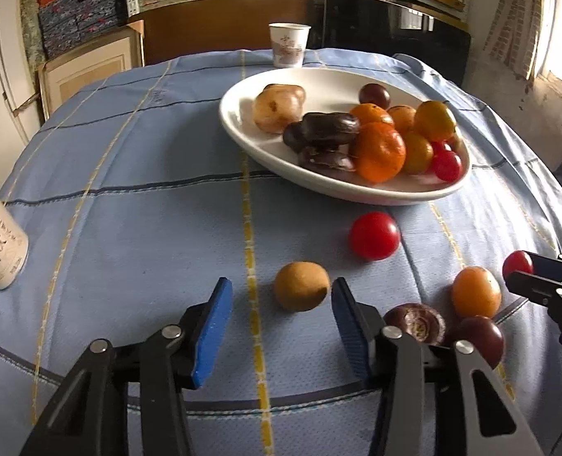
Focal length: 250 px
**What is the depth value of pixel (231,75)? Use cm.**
The depth is 36.6cm.

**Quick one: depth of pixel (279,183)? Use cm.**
19.9cm or so.

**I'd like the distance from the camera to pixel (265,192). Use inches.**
It's 7.6in away.

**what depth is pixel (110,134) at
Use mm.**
I'd estimate 250mm.

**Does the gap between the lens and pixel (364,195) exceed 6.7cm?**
Yes.

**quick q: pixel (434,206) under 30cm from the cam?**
Yes.

